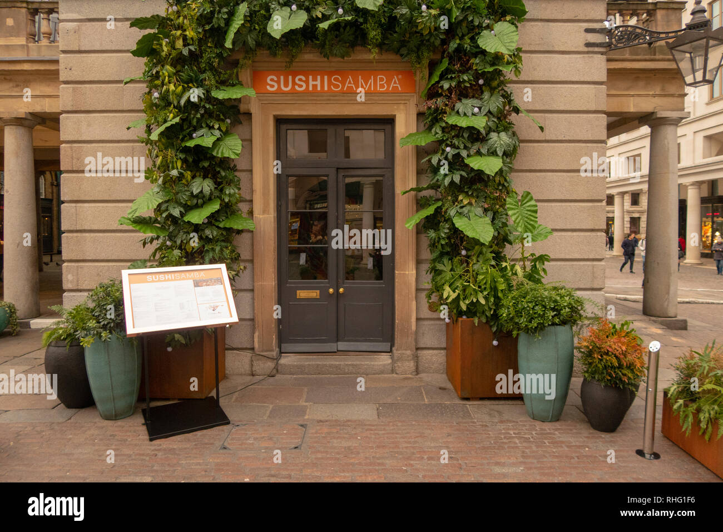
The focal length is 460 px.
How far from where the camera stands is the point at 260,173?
23.2ft

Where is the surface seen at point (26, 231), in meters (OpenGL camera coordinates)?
(-7.55, 0.77, -10.43)

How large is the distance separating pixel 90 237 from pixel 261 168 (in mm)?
2949

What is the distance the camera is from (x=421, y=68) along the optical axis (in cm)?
686

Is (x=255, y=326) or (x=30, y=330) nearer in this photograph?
(x=255, y=326)

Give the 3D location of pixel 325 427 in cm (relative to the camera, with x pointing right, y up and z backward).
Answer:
(-41, -184, -529)

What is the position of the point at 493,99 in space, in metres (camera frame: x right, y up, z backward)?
(1.83, 2.30, -6.40)

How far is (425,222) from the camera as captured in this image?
6973 mm

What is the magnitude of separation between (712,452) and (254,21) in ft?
23.9

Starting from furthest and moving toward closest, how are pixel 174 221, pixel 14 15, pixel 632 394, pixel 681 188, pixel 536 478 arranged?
pixel 681 188
pixel 14 15
pixel 174 221
pixel 632 394
pixel 536 478

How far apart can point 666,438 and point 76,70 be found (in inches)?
371

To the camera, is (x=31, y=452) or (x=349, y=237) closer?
(x=31, y=452)

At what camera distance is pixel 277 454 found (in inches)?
181

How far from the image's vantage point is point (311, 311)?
294 inches

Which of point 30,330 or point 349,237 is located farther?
point 30,330

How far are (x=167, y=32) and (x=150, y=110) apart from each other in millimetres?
1077

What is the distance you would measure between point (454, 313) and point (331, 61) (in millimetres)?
4211

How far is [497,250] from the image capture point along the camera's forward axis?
6.58m

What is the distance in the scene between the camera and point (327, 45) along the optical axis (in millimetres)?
6699

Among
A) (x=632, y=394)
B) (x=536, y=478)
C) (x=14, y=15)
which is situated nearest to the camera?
(x=536, y=478)

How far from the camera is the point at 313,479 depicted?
13.6 feet

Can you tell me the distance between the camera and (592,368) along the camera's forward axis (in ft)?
16.6

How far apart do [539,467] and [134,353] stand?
184 inches
